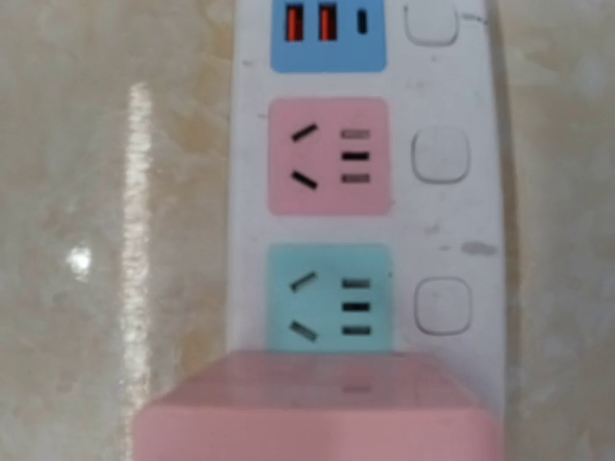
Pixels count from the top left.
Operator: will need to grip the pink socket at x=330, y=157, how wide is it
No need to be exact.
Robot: 3 cm
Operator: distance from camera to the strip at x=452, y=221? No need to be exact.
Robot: 13 cm
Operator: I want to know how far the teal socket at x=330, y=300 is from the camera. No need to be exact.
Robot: 13 cm
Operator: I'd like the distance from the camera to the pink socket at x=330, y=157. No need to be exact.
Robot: 13 cm
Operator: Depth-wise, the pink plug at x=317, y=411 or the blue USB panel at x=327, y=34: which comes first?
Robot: the pink plug
